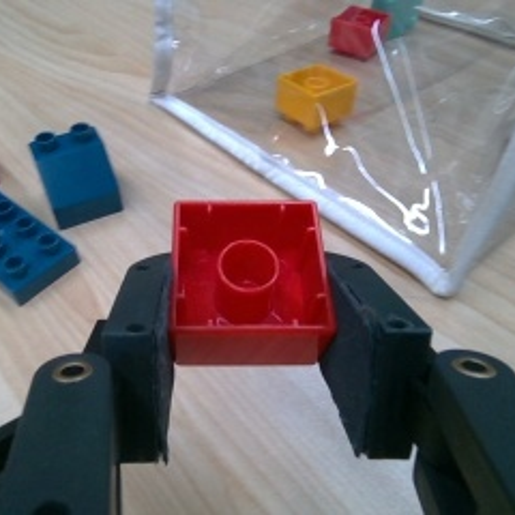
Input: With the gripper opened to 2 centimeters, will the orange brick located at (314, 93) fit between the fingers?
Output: No
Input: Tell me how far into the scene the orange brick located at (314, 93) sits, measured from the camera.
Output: 0.249 meters
